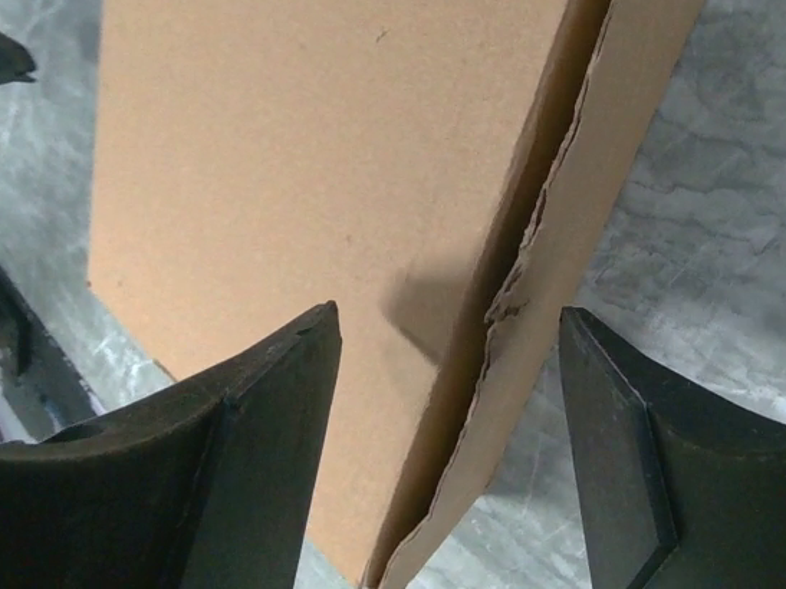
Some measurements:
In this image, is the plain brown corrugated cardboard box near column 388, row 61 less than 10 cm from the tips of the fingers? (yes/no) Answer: Yes
